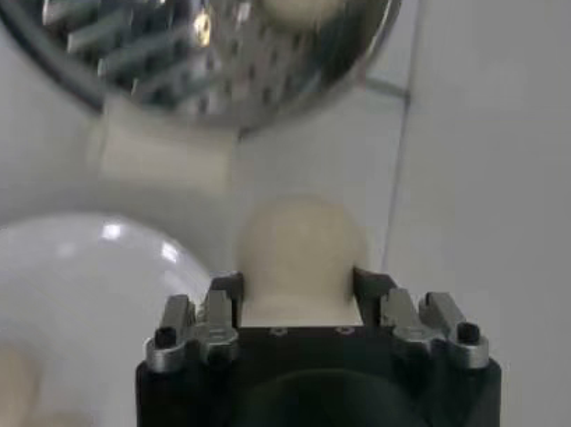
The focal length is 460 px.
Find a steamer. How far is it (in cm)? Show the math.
Location: (179, 10)
Edges: (4, 25), (392, 25)
Apparent span = 392 − 4 = 388 px
True span ≈ 26.7 cm
Distance = focal length × true span / apparent span = 460 × 26.7 / 388 = 31.7 cm
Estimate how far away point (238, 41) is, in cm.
35.9
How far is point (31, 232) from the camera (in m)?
0.407
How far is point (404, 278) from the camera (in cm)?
58.5
